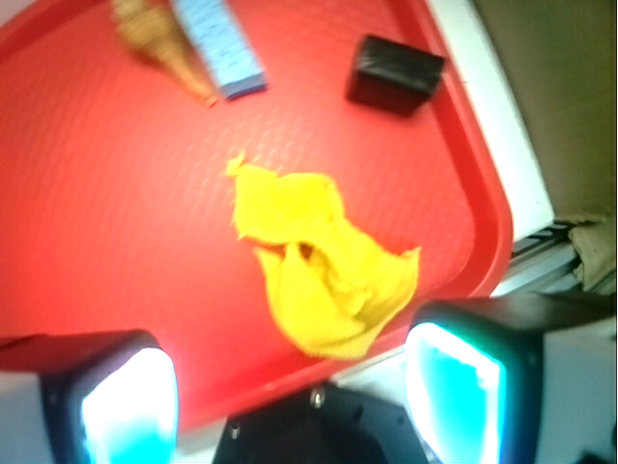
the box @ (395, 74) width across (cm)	5
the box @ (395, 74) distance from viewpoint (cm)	17
